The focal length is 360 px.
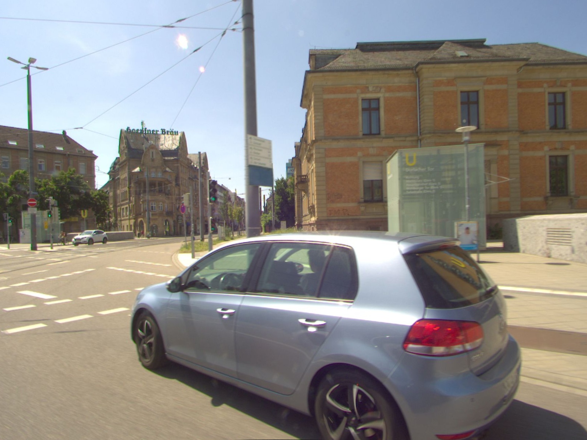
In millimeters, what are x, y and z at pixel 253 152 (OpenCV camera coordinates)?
(-1044, -1688, 9343)

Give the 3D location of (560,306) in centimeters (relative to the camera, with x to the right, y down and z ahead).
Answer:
(447, 140, 623)

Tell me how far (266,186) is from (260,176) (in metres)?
0.35

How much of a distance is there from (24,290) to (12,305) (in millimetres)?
2049

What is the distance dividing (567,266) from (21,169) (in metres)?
75.3

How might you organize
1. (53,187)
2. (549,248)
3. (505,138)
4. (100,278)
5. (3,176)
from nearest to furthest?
(100,278), (549,248), (505,138), (53,187), (3,176)

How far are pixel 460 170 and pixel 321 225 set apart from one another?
408 inches

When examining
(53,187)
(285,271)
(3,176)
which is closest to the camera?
(285,271)

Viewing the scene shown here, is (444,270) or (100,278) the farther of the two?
(100,278)

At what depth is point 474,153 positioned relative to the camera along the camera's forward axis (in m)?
15.0

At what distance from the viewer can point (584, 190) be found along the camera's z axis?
80.8 feet

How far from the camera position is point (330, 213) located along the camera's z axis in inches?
945

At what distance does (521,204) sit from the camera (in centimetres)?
2376

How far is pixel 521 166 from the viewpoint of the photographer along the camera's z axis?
80.3ft

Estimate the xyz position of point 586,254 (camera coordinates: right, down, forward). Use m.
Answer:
(8.21, 0.94, 10.49)

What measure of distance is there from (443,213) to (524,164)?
13416mm

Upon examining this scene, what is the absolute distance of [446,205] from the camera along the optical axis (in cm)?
1511

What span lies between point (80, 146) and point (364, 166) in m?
66.0

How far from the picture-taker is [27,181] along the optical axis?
180 ft

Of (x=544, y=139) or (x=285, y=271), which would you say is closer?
(x=285, y=271)

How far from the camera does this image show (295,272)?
2.99 metres

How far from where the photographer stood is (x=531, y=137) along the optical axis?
24.4 meters

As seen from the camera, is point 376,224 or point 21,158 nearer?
point 376,224
